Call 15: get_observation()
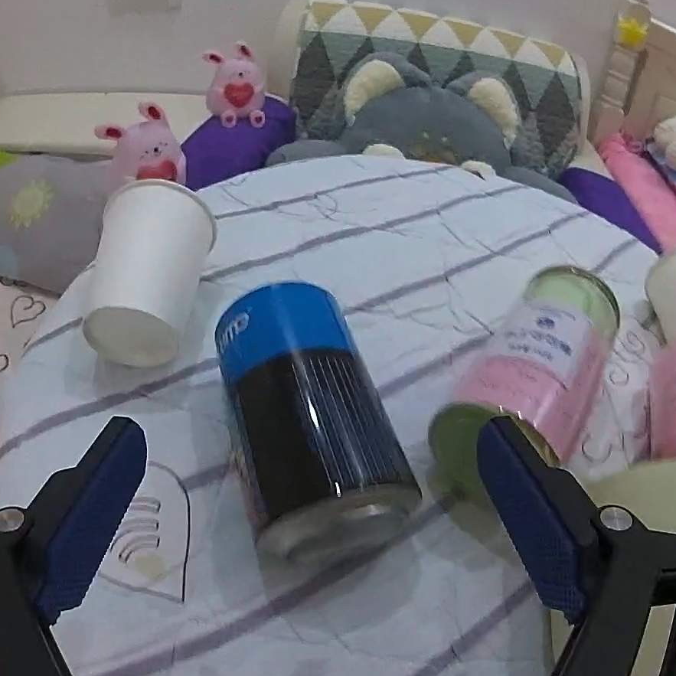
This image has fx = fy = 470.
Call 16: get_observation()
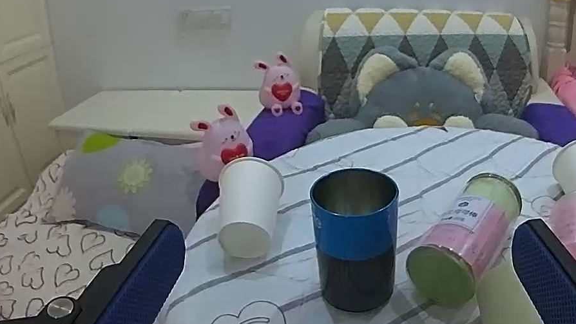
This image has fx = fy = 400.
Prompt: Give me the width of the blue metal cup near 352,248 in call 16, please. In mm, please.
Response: It measures about 62 millimetres.

